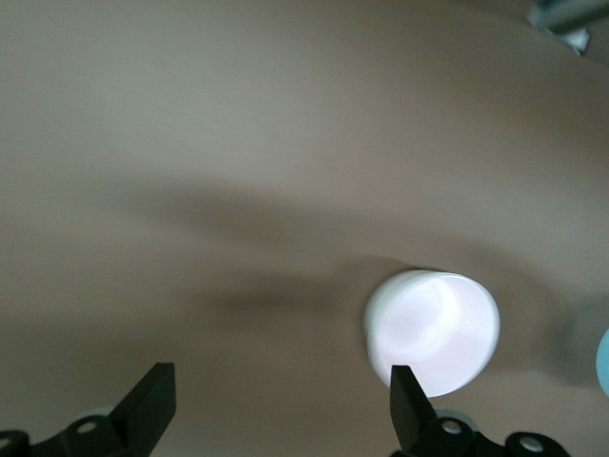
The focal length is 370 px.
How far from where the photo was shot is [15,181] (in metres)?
0.280

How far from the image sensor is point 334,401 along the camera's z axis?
382mm

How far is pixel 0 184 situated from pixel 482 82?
1.361 feet

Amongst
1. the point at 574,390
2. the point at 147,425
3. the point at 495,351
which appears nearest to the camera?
the point at 147,425

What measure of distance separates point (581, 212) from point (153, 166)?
1.430 feet

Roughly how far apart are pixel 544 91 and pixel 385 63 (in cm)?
16.7

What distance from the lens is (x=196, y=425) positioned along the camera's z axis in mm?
352

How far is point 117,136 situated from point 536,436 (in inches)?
12.28

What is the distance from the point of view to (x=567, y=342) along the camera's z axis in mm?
436

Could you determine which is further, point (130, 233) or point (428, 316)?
point (428, 316)

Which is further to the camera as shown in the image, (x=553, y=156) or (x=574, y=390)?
(x=574, y=390)

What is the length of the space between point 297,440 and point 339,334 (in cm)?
12.1

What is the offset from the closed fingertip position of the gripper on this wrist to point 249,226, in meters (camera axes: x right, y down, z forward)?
(-0.040, -0.068, 0.161)

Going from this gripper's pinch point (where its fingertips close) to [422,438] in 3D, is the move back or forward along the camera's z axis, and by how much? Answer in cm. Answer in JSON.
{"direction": "back", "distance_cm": 6.4}

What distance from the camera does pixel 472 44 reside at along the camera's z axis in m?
0.330

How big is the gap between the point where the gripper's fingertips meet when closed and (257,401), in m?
0.226

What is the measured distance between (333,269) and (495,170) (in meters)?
0.189

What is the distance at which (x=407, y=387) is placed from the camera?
12.9cm

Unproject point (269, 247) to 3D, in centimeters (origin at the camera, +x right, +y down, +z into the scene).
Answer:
(-3.4, 1.3, 33.3)

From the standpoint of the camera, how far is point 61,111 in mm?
276

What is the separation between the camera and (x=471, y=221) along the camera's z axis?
37.1cm

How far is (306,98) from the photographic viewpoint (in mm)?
313

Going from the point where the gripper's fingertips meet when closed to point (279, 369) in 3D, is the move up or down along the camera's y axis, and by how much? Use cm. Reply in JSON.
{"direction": "down", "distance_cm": 7.2}

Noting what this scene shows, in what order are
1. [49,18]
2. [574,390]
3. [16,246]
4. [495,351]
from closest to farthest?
[49,18], [16,246], [495,351], [574,390]

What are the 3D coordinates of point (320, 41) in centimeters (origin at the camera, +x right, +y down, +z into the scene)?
(1.1, -15.9, 30.4)

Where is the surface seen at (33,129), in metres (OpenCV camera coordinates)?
(-0.206, -0.078, 0.275)

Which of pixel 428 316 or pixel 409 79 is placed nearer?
pixel 409 79
